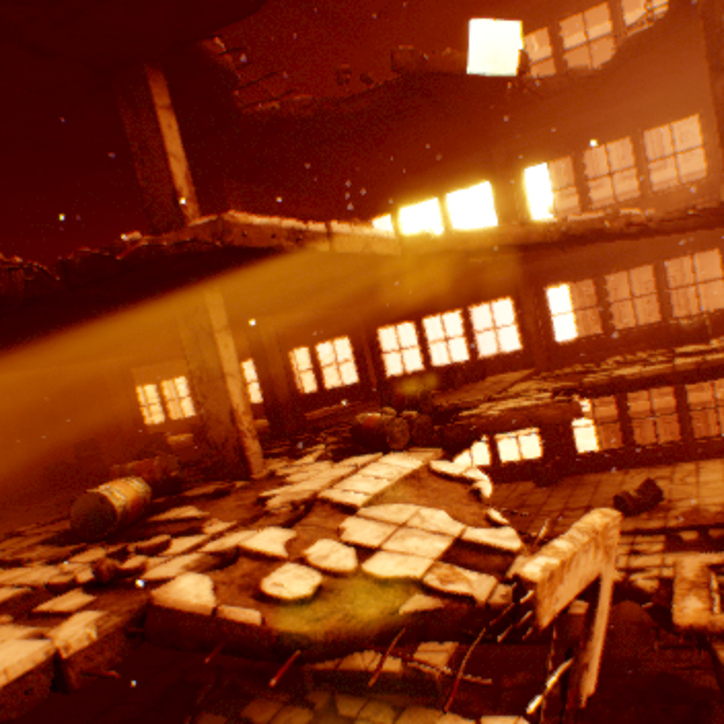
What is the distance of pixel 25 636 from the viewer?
4.63 m

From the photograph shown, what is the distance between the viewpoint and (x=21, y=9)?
7.76 meters

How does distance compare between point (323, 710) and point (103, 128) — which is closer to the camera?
point (323, 710)

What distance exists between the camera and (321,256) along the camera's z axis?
864 centimetres

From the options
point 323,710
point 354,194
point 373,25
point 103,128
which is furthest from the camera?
point 354,194

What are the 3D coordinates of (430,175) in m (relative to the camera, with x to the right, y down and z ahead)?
(1.89, -4.78, 17.90)

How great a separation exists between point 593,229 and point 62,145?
8697mm

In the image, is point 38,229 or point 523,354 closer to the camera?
point 38,229

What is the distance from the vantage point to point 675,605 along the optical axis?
798cm

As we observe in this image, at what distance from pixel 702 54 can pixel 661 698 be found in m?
11.9

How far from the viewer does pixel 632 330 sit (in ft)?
52.8

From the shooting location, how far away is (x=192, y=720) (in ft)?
29.5

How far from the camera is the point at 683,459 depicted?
51.4ft

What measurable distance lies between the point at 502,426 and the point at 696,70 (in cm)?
969

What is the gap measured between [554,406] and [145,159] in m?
6.88

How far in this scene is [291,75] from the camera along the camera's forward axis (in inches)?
705

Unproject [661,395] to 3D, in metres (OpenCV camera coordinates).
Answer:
(13.29, 1.62, 28.28)

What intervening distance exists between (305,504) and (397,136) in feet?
32.8

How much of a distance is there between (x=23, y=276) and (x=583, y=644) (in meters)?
6.11

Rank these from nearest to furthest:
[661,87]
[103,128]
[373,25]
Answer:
[103,128]
[661,87]
[373,25]

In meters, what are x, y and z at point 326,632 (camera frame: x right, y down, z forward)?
(-0.24, 1.92, 4.48)

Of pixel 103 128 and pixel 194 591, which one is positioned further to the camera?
pixel 103 128

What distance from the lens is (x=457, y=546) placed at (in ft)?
19.3
